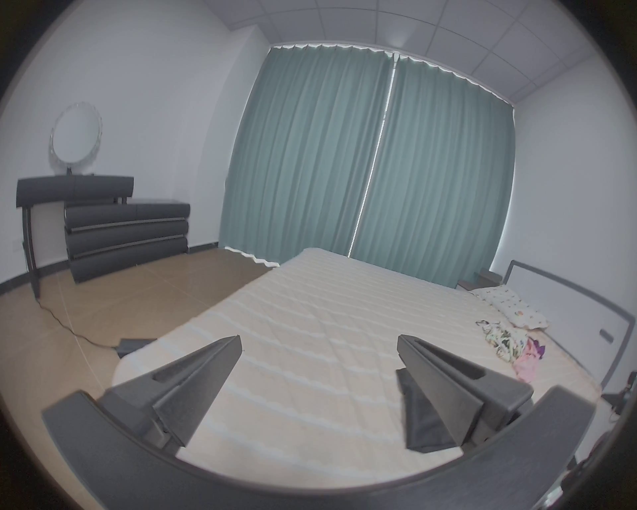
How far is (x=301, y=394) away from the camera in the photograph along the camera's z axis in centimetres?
26.7

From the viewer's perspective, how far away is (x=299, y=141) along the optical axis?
1.658 metres

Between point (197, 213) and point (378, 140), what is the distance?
2064 mm

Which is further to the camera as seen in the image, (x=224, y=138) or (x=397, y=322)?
(x=224, y=138)

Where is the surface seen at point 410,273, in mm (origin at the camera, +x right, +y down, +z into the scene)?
(996, 197, 1721)

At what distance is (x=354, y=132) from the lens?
1.530 metres

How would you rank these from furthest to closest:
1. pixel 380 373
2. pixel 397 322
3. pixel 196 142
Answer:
1. pixel 196 142
2. pixel 397 322
3. pixel 380 373

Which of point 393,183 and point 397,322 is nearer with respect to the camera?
point 397,322

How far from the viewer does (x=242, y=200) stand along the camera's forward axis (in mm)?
1918

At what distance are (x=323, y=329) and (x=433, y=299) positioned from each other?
0.848 m

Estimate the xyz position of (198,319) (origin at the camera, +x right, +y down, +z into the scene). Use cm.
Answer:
(-30.1, 16.1, 36.5)

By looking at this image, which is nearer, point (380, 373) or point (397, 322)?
point (380, 373)

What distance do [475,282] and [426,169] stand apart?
4.661 ft

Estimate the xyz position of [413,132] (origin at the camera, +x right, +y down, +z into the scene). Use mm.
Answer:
(987, -1270, 1400)

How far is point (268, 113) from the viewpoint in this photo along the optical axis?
1.631 m

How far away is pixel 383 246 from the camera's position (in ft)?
5.653

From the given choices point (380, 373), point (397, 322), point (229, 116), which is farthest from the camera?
point (229, 116)

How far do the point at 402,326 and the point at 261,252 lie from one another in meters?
1.786

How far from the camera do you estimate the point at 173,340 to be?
276 millimetres

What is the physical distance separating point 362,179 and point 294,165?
2.408ft

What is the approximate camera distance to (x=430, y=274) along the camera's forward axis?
168.4 centimetres

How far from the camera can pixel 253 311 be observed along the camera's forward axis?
0.477 m

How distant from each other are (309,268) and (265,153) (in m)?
1.560
